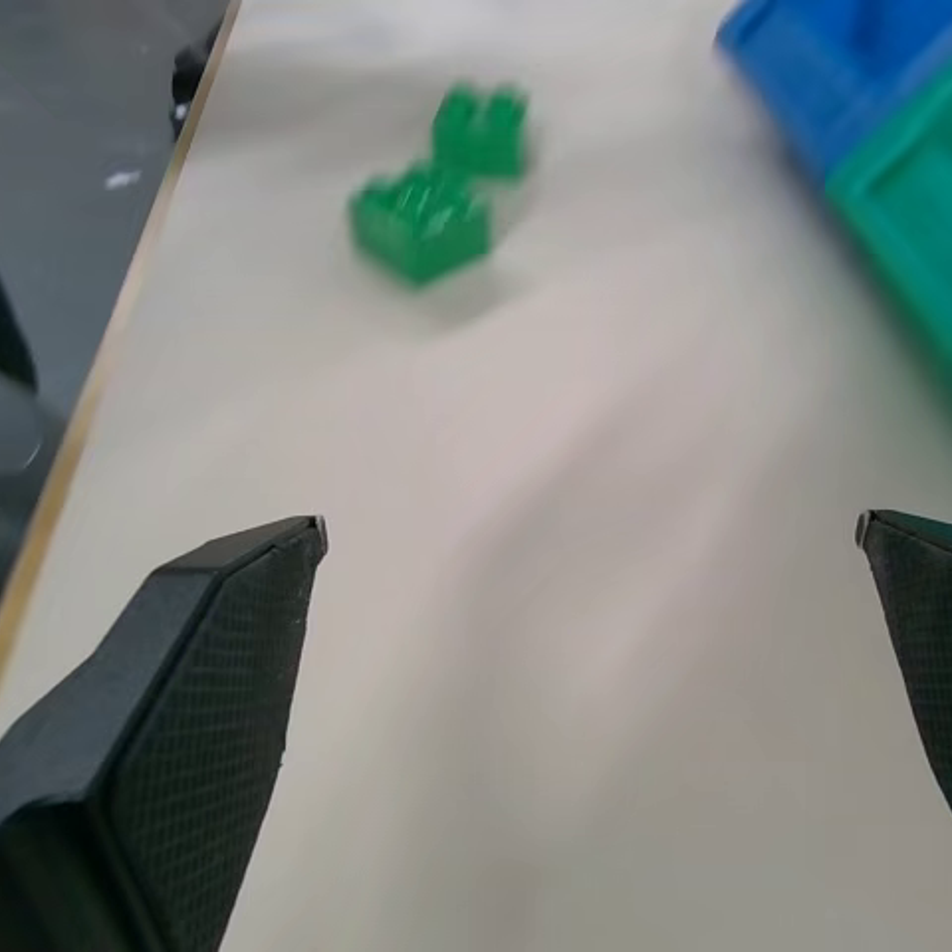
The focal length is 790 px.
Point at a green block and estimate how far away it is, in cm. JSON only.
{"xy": [419, 223], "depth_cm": 22.3}
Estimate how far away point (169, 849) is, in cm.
6.1
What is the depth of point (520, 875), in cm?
12.8
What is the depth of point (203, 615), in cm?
6.8
